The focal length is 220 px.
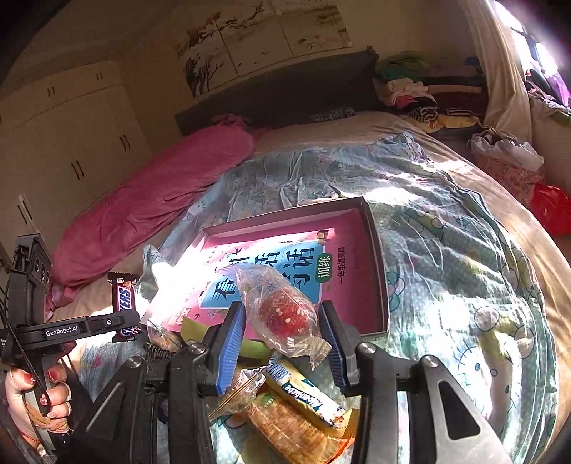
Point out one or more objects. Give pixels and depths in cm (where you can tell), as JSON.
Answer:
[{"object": "book", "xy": [352, 285], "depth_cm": 22.2}, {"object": "bedsheet", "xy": [446, 271], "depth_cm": 19.3}, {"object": "Nicolube packet", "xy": [307, 394], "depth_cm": 13.7}, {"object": "orange packet", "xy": [286, 432], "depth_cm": 12.0}, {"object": "clear wrapped red snack", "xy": [286, 316]}]

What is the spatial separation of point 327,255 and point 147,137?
10.156ft

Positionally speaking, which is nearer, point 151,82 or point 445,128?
point 445,128

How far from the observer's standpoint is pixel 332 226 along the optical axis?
12.49 inches

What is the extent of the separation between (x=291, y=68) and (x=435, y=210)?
1988 mm

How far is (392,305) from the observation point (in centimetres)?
19.3

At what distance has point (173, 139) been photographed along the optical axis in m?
2.149

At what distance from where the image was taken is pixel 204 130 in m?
0.869

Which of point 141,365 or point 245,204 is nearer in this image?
point 141,365

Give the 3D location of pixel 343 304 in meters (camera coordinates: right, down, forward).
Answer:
(0.060, 0.055, 0.209)

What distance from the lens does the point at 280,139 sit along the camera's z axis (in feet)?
3.998

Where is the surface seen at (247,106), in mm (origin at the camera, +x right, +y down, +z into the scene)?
(-348, -1382, 1775)

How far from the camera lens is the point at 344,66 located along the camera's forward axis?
1.329 metres

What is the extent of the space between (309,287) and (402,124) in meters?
0.958

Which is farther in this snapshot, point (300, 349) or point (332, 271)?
point (332, 271)

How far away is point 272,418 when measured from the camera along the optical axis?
5.20 inches

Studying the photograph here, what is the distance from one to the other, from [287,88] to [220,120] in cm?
81.6

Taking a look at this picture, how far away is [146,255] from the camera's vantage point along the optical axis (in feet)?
1.294
